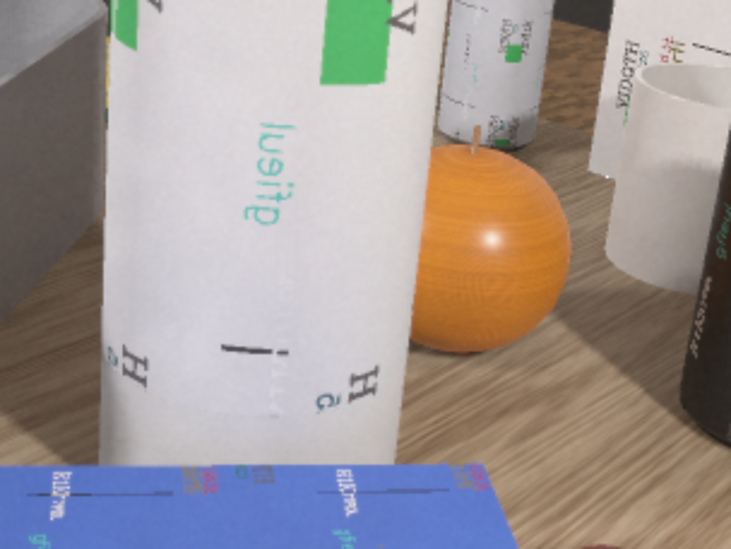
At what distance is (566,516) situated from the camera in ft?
1.426

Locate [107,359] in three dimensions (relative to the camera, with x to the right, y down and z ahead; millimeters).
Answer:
(-71, 24, 416)

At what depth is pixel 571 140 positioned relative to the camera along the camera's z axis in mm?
805

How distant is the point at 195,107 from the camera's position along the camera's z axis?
1.197 ft

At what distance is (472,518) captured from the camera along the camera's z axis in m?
0.374

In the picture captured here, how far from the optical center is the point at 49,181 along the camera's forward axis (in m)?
0.556

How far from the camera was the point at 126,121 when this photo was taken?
0.382 metres

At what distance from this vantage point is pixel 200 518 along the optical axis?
0.365 metres

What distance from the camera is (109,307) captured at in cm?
40.9

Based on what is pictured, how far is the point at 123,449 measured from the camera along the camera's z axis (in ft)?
1.361
